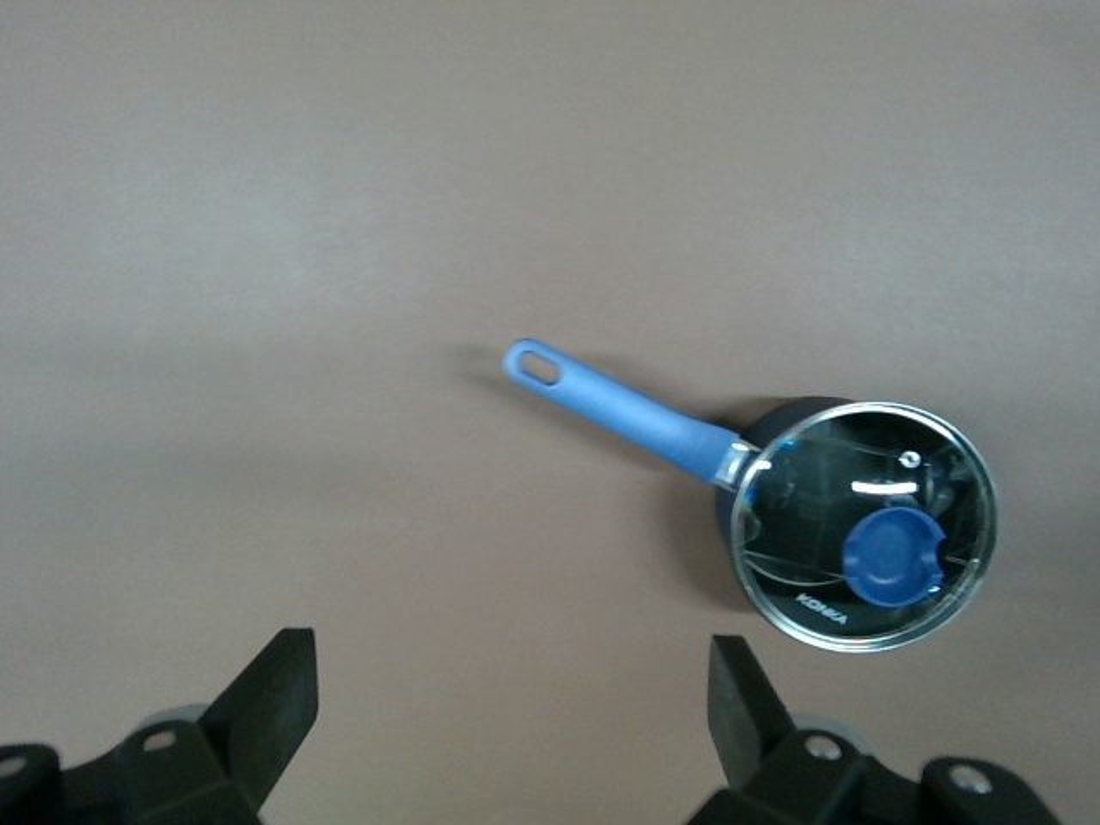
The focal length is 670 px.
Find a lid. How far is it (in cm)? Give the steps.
Pixel: (849, 502)
Endpoints: (746, 585), (984, 466)
Apparent size = √((984 − 746)² + (585 − 466)²) = 266 px
Actual size ≈ 17.1 cm
Distance from the camera = focal length × actual size / apparent size = 670 × 17.1 / 266 = 43.1 cm
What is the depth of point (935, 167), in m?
0.48
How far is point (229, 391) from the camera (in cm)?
52.5
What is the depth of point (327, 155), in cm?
49.4
